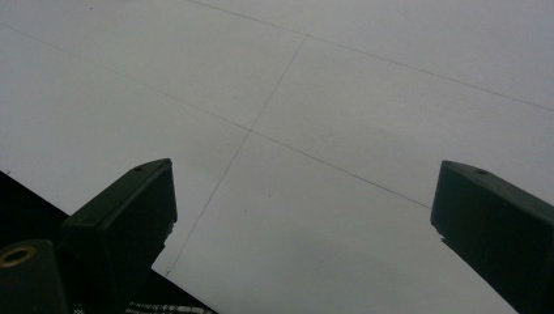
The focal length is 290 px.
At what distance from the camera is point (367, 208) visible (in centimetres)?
17.5

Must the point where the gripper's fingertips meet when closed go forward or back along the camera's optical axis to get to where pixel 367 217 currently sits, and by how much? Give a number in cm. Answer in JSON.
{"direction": "forward", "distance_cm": 6.1}

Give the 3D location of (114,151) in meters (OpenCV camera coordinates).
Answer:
(-0.121, -0.004, 0.211)

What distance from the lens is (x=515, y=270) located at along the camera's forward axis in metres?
0.065

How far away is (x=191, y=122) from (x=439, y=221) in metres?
0.174

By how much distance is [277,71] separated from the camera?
21.9cm

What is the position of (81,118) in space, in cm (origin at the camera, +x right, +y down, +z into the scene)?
(-15.5, -3.0, 22.5)

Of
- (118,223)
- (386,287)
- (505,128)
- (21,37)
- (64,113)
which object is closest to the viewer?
(118,223)

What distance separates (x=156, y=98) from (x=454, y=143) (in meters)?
0.217

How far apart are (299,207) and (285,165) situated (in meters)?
0.030

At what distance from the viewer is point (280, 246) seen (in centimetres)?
17.4

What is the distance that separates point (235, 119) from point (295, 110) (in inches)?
1.74

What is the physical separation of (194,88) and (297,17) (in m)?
0.104

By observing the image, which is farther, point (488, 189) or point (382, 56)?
point (382, 56)

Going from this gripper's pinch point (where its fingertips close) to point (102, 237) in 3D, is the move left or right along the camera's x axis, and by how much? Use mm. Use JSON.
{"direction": "left", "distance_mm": 45}

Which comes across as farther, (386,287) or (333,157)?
(333,157)

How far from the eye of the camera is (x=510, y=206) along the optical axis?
0.066 metres

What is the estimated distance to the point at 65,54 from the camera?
9.92 inches

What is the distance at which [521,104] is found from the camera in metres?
0.187

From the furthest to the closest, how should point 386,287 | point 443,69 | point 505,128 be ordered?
point 443,69 → point 505,128 → point 386,287

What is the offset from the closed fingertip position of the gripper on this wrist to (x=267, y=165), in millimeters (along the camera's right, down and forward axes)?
(-15, -1, 81)

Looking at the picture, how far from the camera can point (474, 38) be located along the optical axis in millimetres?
209

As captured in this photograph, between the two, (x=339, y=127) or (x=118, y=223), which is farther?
(x=339, y=127)

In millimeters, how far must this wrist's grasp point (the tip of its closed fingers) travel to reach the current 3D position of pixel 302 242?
76

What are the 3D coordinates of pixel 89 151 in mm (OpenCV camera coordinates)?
(-141, -4, 213)

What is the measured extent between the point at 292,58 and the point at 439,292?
18.3cm

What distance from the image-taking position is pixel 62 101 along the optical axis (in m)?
0.234
